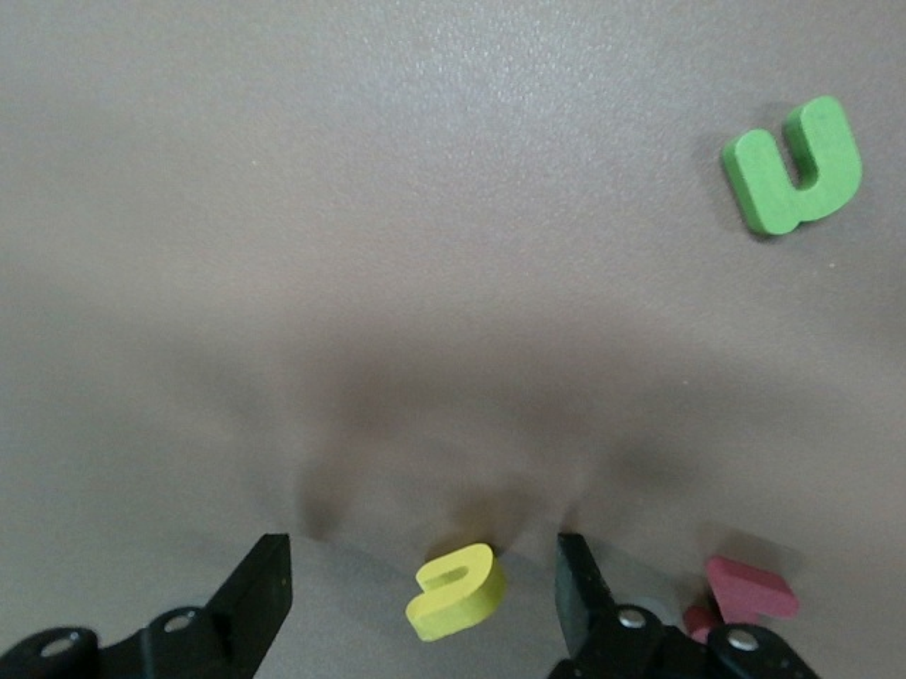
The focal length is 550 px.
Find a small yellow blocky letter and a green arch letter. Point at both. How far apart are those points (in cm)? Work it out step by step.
Small yellow blocky letter: pixel (456, 592), depth ≈ 13.4 cm
Green arch letter: pixel (837, 163), depth ≈ 11.6 cm
Difference across the image ≈ 12.9 cm
Depth difference = 13.4 − 11.6 = 1.8 cm
Straight-line distance = √(difference across the image² + depth difference²) = √(12.9² + 1.8²) = 13.0 cm
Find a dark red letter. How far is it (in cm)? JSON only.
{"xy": [746, 592], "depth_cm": 13.7}
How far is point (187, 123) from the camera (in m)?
0.135
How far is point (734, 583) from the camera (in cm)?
13.8
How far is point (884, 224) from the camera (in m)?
0.124
